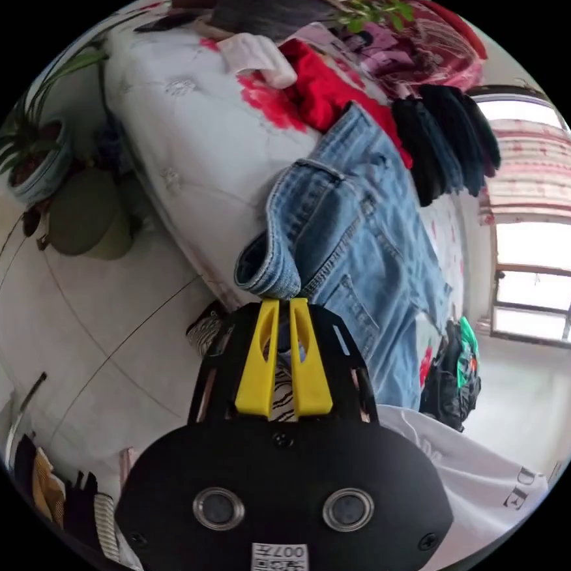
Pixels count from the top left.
Q1. The spot at (154, 381) is how far from the spot at (427, 190)? Use meters.
A1. 1.466 meters

Q2. Distance of the spot at (135, 315) relative to the spot at (198, 226)? Use meters.
A2. 0.886 meters

Q3. Which one is less deep in the scene, the spot at (289, 439) or the spot at (198, 226)?
A3. the spot at (289, 439)

Q4. So how far away from us is the spot at (154, 381) in this picture? Use meters.
A4. 0.751 meters

Q5. Report the depth value at the spot at (322, 407). Use meters.
A5. 0.057 meters

Q6. Work out how far the spot at (322, 407) is from the spot at (222, 160). Use meters.
A6. 0.211 meters

